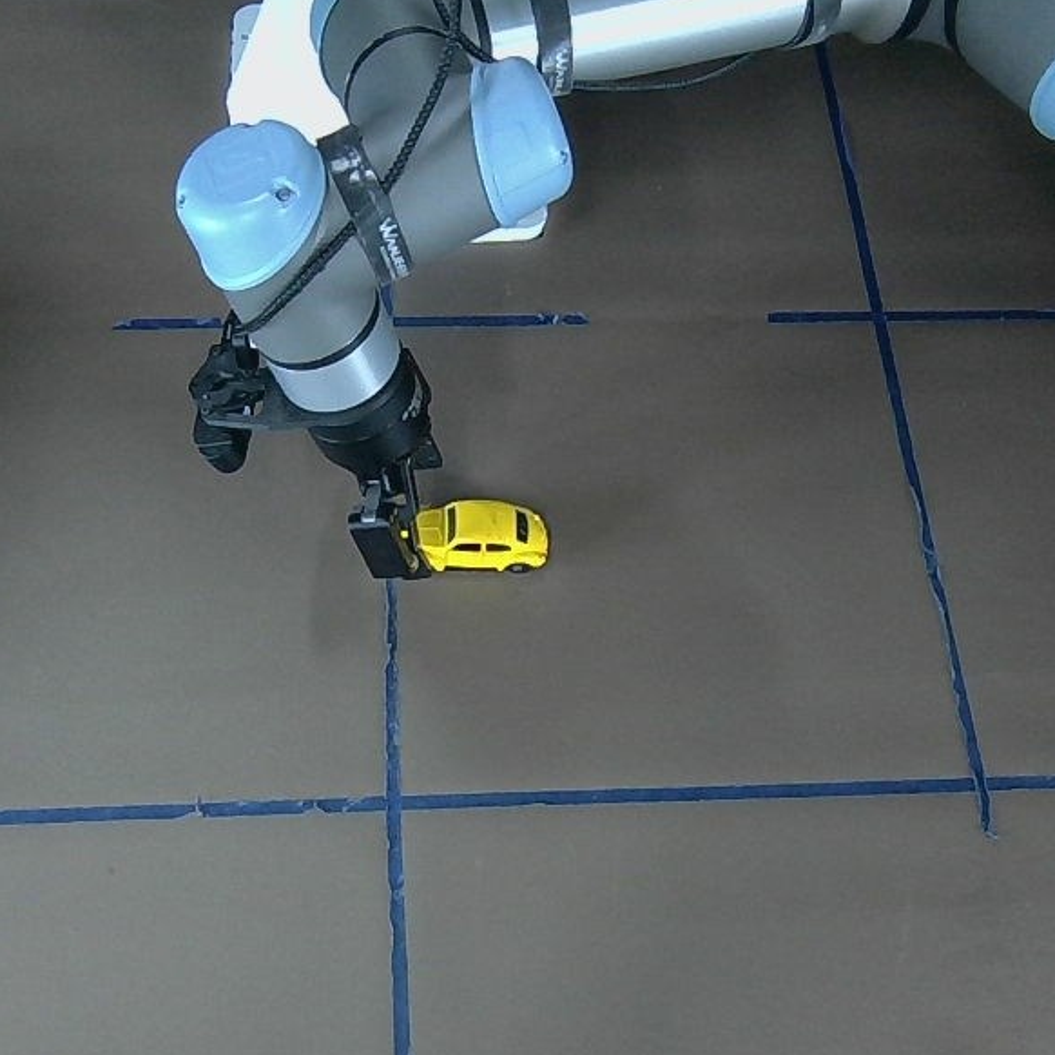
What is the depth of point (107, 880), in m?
0.805
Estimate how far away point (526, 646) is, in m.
0.883
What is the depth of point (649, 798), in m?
0.846
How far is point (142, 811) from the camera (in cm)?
82.1
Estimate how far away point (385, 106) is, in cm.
64.5
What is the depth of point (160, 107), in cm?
107.5
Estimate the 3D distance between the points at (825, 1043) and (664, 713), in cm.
23.7
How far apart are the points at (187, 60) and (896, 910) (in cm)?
91.3
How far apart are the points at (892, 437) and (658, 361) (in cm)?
19.1
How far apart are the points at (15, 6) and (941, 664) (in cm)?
97.5
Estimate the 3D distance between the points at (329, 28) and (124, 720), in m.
0.451
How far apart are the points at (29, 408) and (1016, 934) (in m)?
0.795
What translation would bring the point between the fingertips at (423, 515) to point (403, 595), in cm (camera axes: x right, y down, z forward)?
-1.4, 5.7, 0.2
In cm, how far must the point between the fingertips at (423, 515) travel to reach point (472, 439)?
9.6
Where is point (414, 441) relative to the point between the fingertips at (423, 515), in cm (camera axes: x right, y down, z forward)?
0.0, -3.3, -11.5
